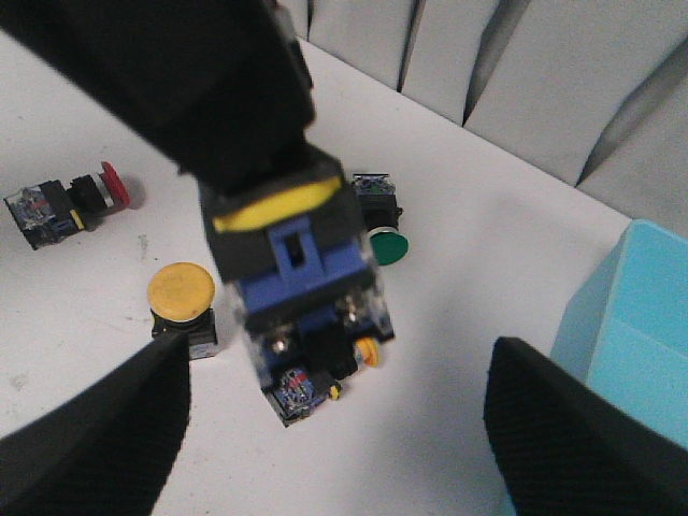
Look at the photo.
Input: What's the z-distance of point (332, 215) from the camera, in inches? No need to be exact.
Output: Its depth is about 6 inches.
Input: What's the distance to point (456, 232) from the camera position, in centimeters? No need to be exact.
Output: I'd say 48 centimeters.
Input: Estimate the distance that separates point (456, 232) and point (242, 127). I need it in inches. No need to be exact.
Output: Roughly 16 inches.
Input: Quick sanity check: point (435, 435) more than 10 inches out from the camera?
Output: Yes
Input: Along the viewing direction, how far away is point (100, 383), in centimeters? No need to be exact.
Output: I'd say 9 centimeters.
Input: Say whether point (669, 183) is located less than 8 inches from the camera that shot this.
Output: No
